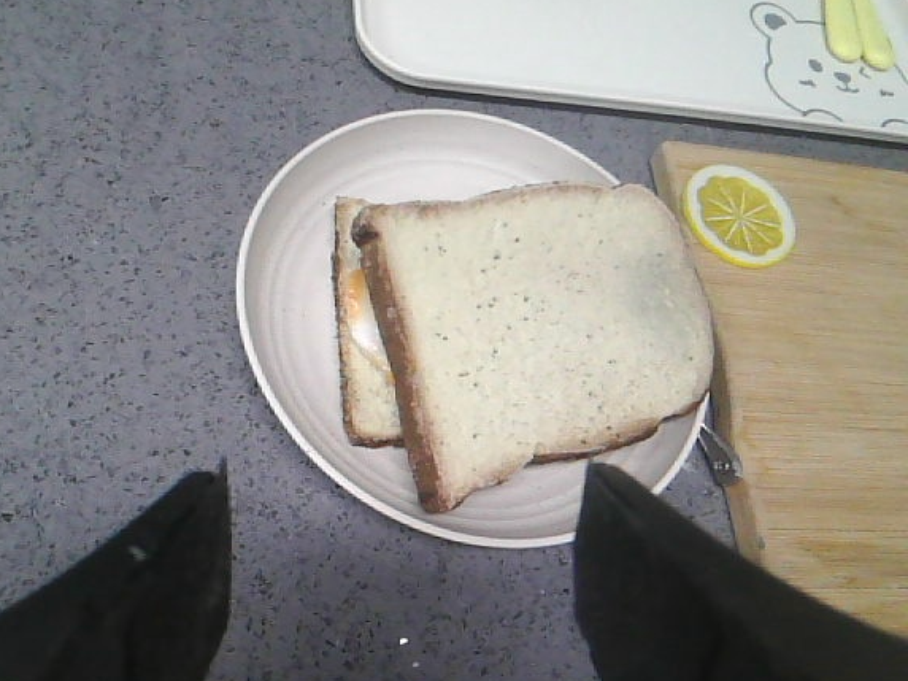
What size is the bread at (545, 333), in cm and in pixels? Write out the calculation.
True span ≈ 10.5 cm
Edge pixels: (510, 191), (576, 456)
Apparent span = √((576 - 510)² + (456 - 191)²) = 273 px
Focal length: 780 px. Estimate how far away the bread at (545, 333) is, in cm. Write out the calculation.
Depth = focal length · true span / apparent span = 780 · 10.5 / 273 = 30.0 cm
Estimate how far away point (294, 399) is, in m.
0.294
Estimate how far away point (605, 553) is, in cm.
10.2
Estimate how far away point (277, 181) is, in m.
0.317
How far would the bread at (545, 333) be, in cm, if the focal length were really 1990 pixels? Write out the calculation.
Depth = focal length · true span / apparent span = 1990 · 10.5 / 273 = 76.5 cm
